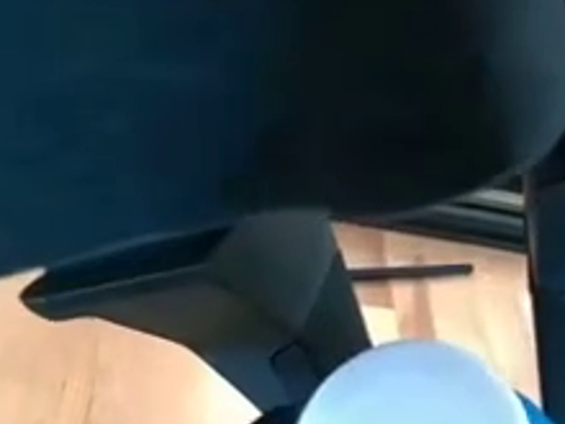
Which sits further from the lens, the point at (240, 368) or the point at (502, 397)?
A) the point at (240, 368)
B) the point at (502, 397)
A) the point at (240, 368)
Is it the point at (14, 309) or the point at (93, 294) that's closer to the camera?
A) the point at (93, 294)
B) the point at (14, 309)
A) the point at (93, 294)
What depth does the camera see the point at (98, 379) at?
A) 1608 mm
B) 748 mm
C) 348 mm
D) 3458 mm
C) 348 mm
